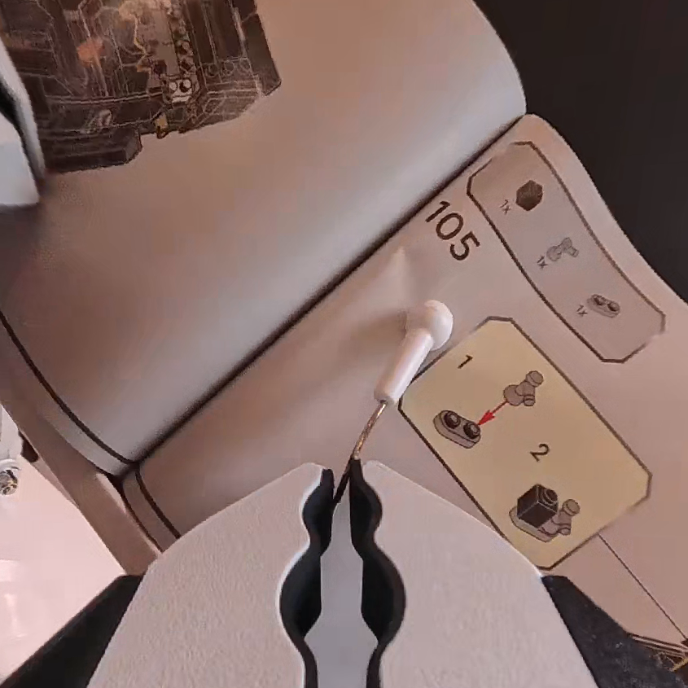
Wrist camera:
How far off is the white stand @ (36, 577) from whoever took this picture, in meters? The depth is 0.292m.
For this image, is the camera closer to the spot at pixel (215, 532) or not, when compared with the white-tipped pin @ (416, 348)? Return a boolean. True
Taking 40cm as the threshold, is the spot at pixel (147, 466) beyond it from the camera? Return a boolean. False
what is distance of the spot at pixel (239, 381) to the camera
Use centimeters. Maybe 15.8cm.
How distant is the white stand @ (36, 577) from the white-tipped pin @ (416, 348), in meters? Estimated: 0.242m.
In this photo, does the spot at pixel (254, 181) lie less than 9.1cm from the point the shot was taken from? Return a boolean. False
